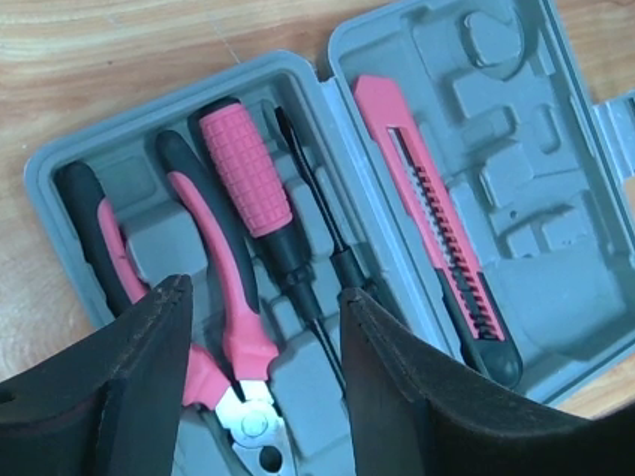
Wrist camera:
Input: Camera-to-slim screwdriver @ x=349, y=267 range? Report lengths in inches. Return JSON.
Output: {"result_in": 10.0}
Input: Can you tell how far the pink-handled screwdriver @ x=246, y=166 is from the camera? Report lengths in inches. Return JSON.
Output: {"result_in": 9.1}
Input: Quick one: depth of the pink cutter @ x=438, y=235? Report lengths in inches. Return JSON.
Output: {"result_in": 10.7}
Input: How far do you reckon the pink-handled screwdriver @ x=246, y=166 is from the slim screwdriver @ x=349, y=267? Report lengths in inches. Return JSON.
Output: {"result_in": 2.5}
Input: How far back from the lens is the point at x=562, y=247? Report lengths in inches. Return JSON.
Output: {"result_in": 11.5}
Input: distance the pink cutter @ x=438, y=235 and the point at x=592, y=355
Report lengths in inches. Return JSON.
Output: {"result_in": 4.2}
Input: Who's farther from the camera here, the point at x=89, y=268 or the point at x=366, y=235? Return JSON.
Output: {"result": "point at x=366, y=235"}
